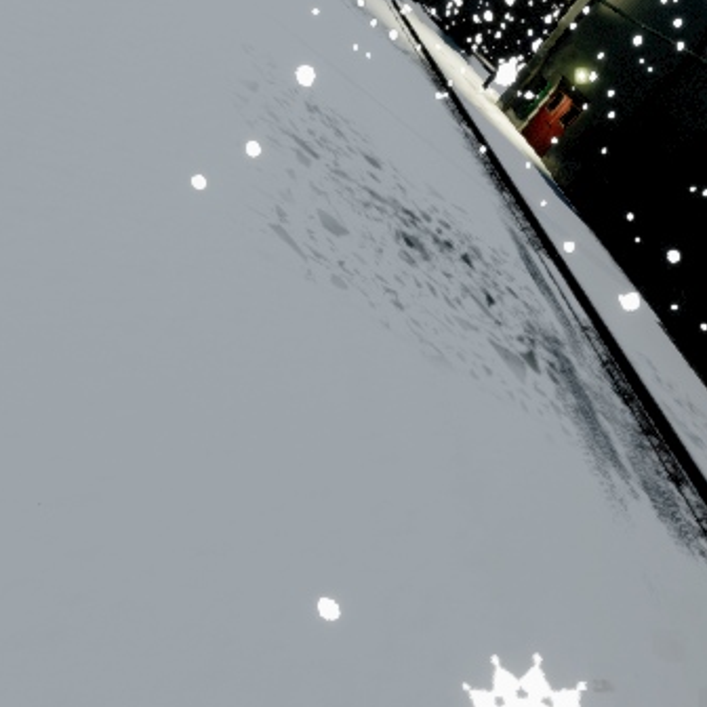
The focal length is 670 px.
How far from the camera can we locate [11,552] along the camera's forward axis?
94.7 inches

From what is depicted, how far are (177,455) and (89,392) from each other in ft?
1.68

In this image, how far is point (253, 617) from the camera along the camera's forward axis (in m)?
2.84

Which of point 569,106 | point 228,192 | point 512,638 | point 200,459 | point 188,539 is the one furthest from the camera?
point 569,106

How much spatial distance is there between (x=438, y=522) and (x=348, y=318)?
2101 mm

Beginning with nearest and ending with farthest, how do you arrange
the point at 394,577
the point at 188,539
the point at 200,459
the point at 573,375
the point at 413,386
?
the point at 188,539, the point at 200,459, the point at 394,577, the point at 413,386, the point at 573,375

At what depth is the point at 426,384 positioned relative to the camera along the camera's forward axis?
5.83 metres

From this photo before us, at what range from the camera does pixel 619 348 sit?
1113 centimetres

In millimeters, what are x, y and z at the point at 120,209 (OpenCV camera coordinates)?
(-1562, -929, 4733)

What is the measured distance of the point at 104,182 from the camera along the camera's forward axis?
485 cm

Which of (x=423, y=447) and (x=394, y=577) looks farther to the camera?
(x=423, y=447)

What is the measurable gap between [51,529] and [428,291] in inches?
222

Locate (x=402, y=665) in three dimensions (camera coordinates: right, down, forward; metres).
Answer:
(0.25, 1.58, 3.19)

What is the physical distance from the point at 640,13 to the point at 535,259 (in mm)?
16040

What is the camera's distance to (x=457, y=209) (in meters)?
11.8

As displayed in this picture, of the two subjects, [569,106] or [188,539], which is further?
[569,106]

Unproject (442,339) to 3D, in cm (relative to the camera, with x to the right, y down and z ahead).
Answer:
(90, -9, 688)

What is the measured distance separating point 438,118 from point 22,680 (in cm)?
1743

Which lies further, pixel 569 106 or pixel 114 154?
pixel 569 106

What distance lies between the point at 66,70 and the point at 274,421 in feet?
11.9

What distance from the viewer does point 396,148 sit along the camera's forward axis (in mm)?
12009

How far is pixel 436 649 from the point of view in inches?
135

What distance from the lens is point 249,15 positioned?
38.7 ft
